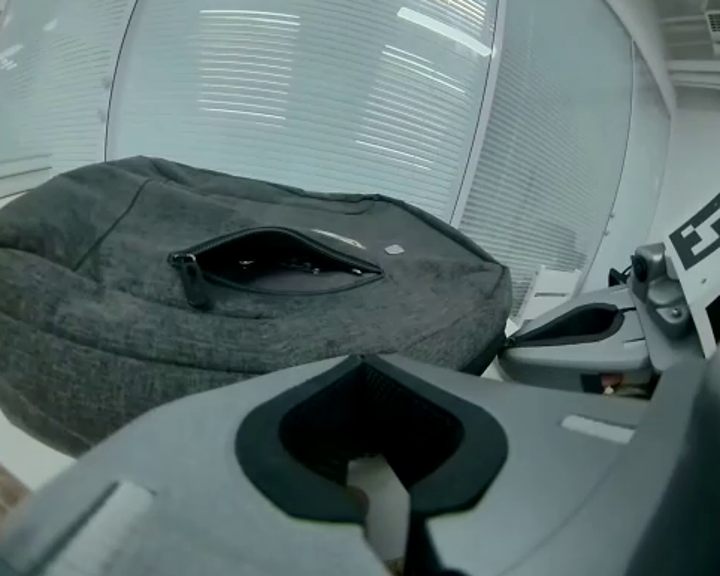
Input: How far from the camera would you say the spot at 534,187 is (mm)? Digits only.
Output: 681
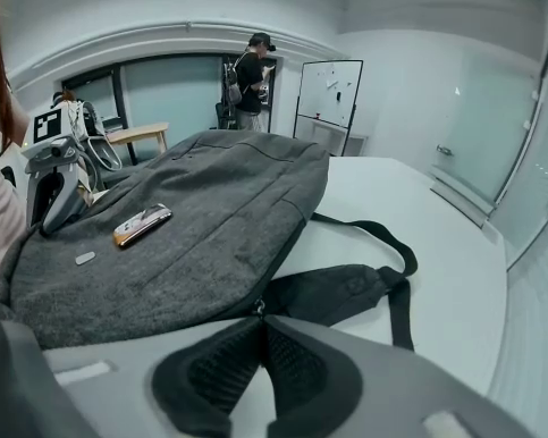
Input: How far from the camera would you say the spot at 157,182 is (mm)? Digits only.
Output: 233
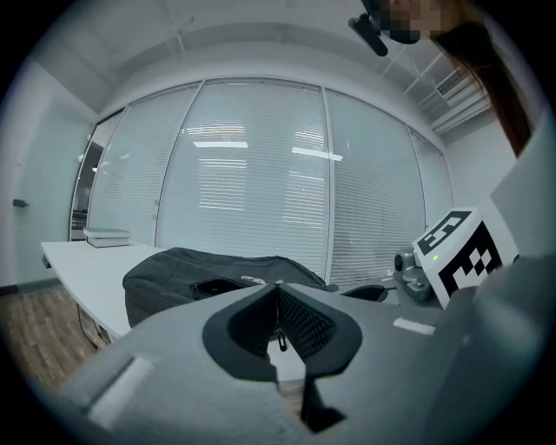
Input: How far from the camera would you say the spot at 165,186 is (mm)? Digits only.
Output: 704
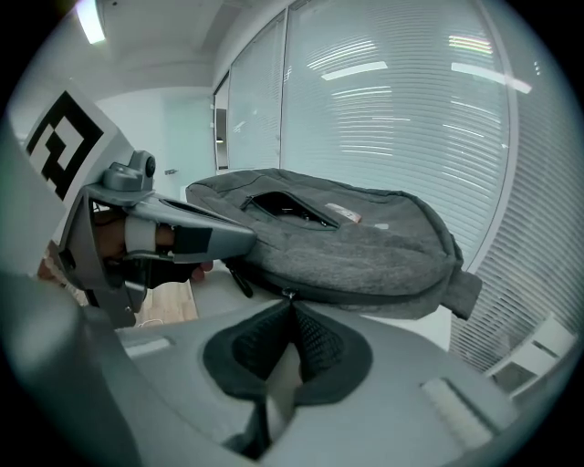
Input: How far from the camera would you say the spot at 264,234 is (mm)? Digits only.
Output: 156
